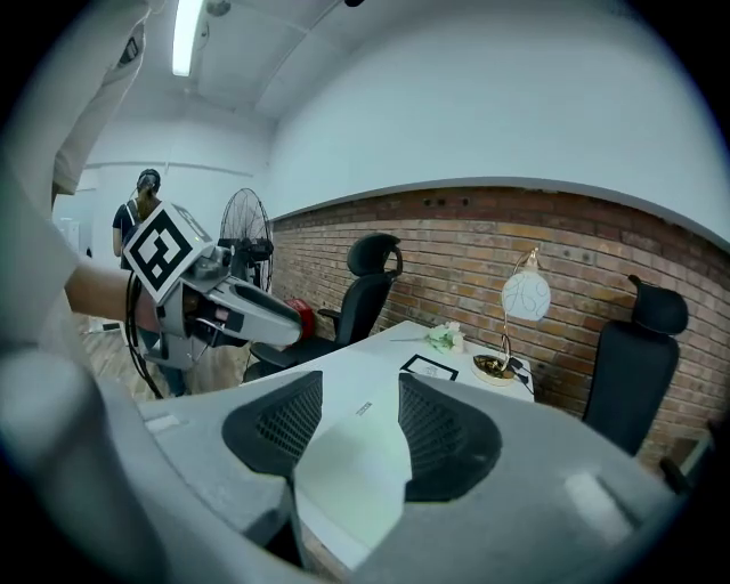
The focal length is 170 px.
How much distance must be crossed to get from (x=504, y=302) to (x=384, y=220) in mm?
788

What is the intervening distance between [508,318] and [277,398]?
2.750 feet

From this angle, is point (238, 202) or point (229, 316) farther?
point (238, 202)

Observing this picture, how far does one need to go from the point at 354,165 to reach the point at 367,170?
0.451 feet

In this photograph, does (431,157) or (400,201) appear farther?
(400,201)

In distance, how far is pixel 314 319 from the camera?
1.602 m

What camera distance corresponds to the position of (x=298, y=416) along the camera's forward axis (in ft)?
0.266

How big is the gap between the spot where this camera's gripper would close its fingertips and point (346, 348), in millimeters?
501

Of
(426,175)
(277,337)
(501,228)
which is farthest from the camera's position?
(426,175)

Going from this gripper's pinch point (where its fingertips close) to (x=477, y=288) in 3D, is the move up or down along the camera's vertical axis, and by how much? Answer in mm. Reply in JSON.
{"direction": "up", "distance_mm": 57}

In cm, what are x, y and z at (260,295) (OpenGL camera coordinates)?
(-13.1, -0.9, -20.7)

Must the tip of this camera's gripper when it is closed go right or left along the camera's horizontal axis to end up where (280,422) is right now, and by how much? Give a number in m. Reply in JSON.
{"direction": "left", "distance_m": 0.031}

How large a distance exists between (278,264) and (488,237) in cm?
232.1

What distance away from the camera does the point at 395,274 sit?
0.661 meters

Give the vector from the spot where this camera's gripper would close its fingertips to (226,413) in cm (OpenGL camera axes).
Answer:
(-4.8, 0.2, 5.6)

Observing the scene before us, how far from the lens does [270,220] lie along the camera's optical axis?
2.093 m

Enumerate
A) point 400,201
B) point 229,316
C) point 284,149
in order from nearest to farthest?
1. point 229,316
2. point 400,201
3. point 284,149

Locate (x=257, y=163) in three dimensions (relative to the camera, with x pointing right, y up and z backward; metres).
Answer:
(-1.534, 1.858, -2.000)

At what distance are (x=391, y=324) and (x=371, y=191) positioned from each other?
77.4 centimetres

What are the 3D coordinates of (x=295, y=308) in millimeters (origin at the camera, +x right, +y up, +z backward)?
(-598, -182, -1533)

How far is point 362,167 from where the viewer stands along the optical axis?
0.892 meters

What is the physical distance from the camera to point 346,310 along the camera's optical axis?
0.512 metres

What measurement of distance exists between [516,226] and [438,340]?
0.565 metres

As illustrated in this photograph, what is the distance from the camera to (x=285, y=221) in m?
2.012

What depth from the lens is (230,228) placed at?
80.31 inches

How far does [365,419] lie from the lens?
0.306 meters

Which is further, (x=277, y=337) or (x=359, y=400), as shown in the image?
(x=359, y=400)
